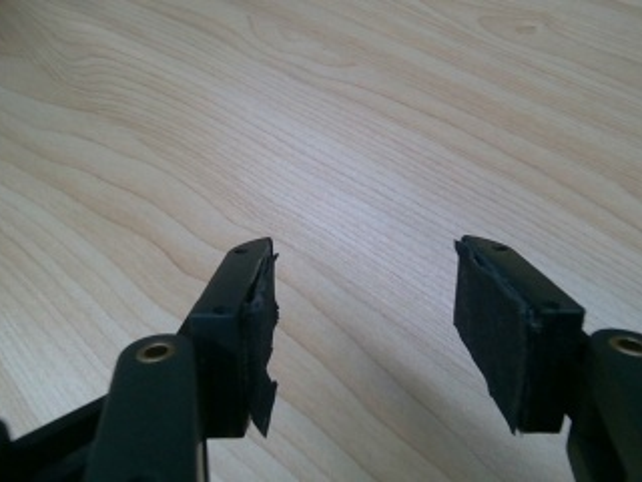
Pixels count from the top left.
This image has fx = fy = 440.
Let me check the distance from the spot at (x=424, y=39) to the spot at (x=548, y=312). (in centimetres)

18.7

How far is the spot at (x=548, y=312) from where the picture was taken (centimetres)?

6.7

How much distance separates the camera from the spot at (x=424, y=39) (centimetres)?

21.6

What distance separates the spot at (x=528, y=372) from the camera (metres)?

0.070

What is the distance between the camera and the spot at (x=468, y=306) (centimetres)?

9.4

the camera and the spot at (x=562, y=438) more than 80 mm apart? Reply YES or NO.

YES.

